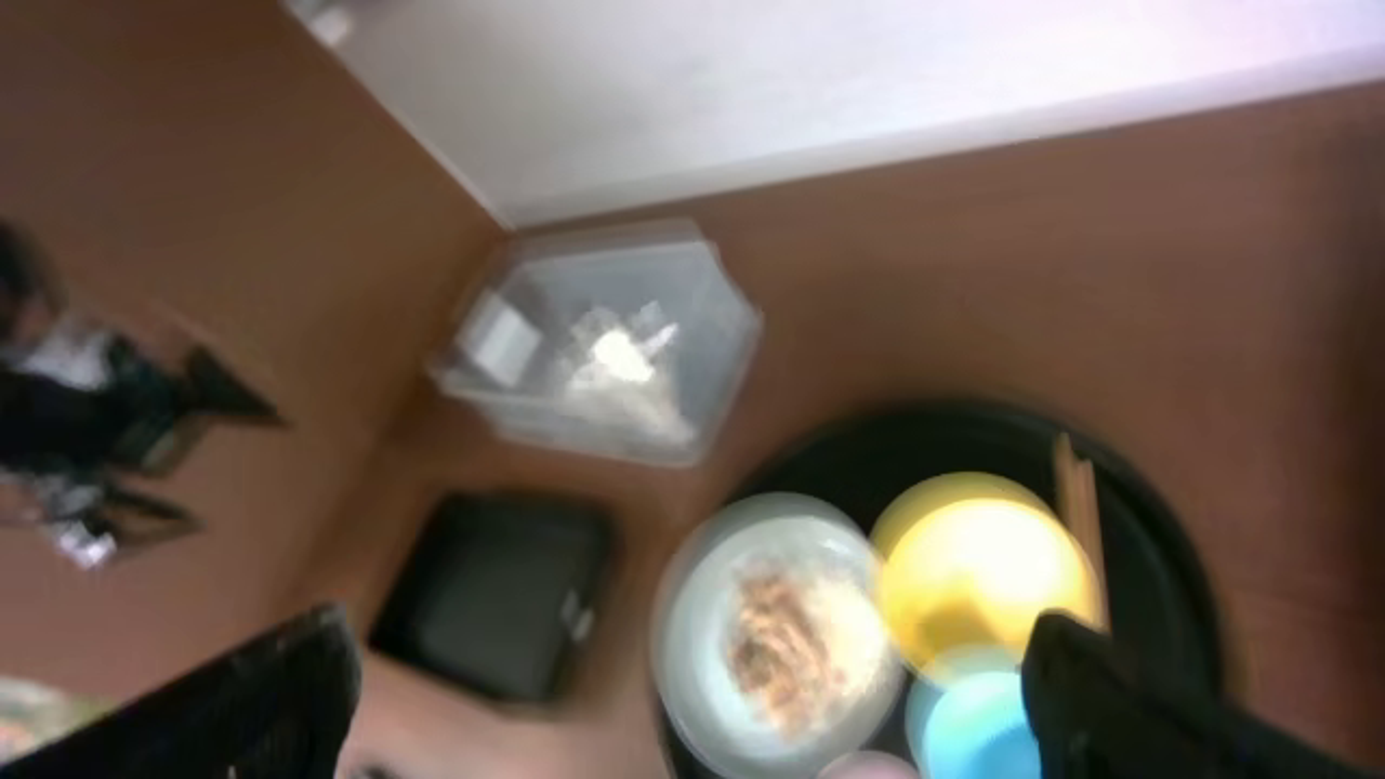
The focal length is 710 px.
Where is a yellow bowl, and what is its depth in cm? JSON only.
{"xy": [987, 565], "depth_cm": 45.3}
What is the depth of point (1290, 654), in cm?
36.0
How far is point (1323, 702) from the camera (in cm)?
34.4
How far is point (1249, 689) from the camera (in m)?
0.361
